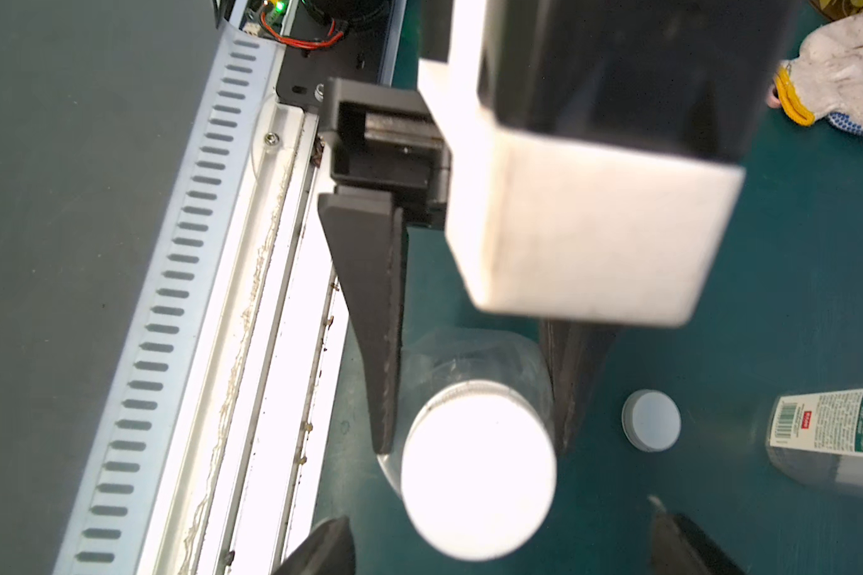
Tapping the loose cap located at (650,420) on its left edge sends it which way, toward the centre or away from the centre of the image? -> away from the centre
If the gripper closed right now aiming at the loose cap located at (650,420), on which side of the loose cap located at (650,420), from the camera's view, would the gripper close, right or left? -> left
With one ping from a sonar on the camera, would it pick up the echo off the loose cap located at (650,420) before the one off the white cap located at (477,479)? -> no
Advising a photographer using on-camera flash on two matching objects: which risks being overexposed, the white cap located at (477,479) or the loose cap located at (650,420)? -> the white cap
